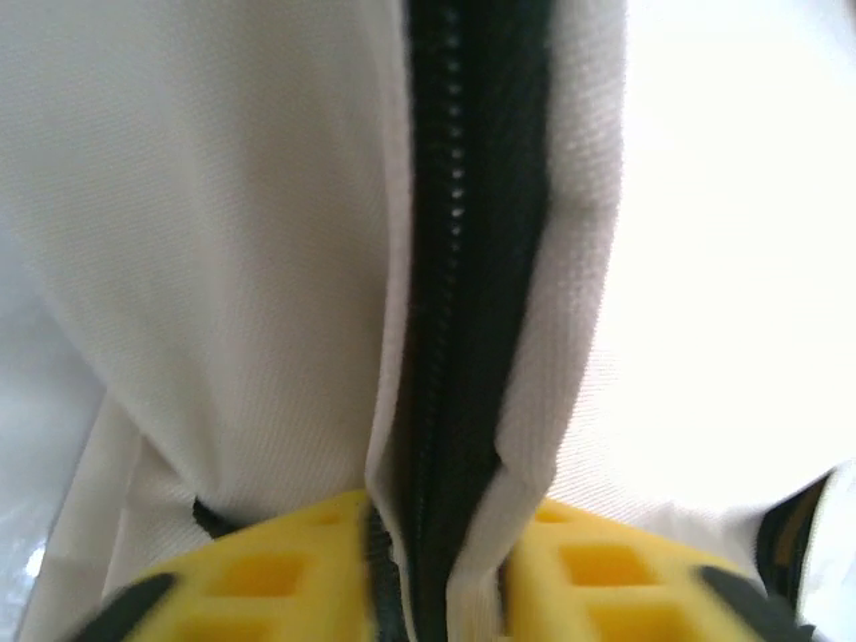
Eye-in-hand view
left-right and up-down from the gripper's centerline to the black zip near (479, 70) ... right: 0.1 inches, then up: 2.8 inches
the black zip near (479, 70) z-depth ... 2.2 inches
